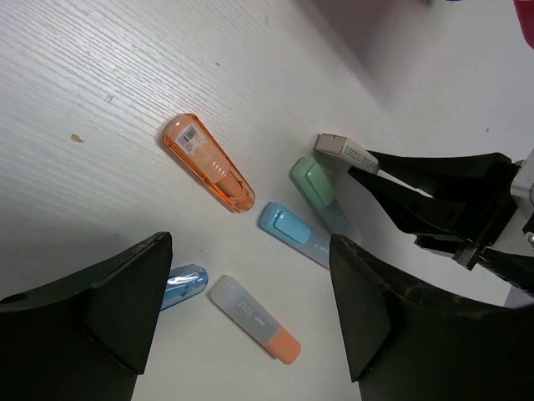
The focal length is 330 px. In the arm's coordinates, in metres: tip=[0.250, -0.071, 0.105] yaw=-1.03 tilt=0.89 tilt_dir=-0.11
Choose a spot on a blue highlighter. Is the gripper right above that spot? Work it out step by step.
Blue highlighter: pixel (279, 220)
Spot straight below the gripper: (170, 204)
Offset right in the image ≈ 0.082 m
Offset up in the image ≈ -0.021 m
Image right, in the arm's axes = (cos(yaw), sin(yaw)) = (cos(-1.03), sin(-1.03)) = (0.515, -0.857)
Image up, in the arm's axes = (-sin(yaw), cos(yaw)) = (0.857, 0.515)
Move = offset right * image right + offset up * image up = 0.082 * (0.515, -0.857) + (-0.021) * (0.857, 0.515) = (0.024, -0.081) m
Goal = tip + move = (0.250, -0.071) + (0.024, -0.081) = (0.274, -0.152) m
Distance to move = sqrt(0.024^2 + (-0.081)^2) = 0.084 m
Lined up (within 0.02 m)? 0.084 >= 0.02, so no
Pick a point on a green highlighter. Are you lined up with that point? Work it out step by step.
Green highlighter: pixel (310, 180)
Spot straight below the gripper: (170, 204)
Offset right in the image ≈ 0.114 m
Offset up in the image ≈ 0.010 m
Image right, in the arm's axes = (cos(yaw), sin(yaw)) = (cos(-1.03), sin(-1.03)) = (0.515, -0.857)
Image up, in the arm's axes = (-sin(yaw), cos(yaw)) = (0.857, 0.515)
Move = offset right * image right + offset up * image up = 0.114 * (0.515, -0.857) + 0.010 * (0.857, 0.515) = (0.067, -0.093) m
Goal = tip + move = (0.250, -0.071) + (0.067, -0.093) = (0.317, -0.164) m
Distance to move = sqrt(0.067^2 + (-0.093)^2) = 0.115 m
Lined up (within 0.02 m)? 0.115 >= 0.02, so no
